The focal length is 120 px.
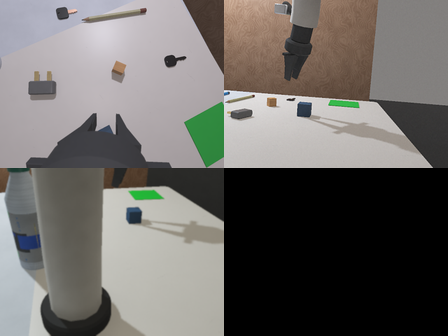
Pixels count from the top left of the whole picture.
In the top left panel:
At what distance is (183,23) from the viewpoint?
10.81 inches

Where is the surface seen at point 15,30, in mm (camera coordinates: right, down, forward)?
(-188, -104, 239)

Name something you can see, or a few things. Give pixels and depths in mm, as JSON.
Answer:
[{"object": "key", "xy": [172, 60], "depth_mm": 259}, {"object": "plug", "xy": [42, 85], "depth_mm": 217}, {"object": "tile", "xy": [208, 133], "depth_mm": 250}, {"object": "block", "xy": [119, 67], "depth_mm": 226}, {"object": "pencil", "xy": [115, 14], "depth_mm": 253}]

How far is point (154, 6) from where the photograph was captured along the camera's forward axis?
0.272 m

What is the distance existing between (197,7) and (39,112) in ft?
2.095

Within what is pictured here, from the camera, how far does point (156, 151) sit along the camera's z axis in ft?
0.784

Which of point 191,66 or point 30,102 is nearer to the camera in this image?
point 30,102

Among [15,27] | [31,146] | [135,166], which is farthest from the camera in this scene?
[15,27]

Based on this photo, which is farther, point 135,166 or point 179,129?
point 179,129

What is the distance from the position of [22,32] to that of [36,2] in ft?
0.231

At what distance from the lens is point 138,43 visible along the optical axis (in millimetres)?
259

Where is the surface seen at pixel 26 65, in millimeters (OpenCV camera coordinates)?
(-163, -36, 234)

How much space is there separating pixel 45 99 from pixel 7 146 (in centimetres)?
10.1

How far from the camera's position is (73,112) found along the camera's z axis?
232 millimetres

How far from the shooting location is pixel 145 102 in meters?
0.247

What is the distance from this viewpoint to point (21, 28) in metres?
0.241

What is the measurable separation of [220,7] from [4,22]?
0.612m

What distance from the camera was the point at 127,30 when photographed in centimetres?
26.0
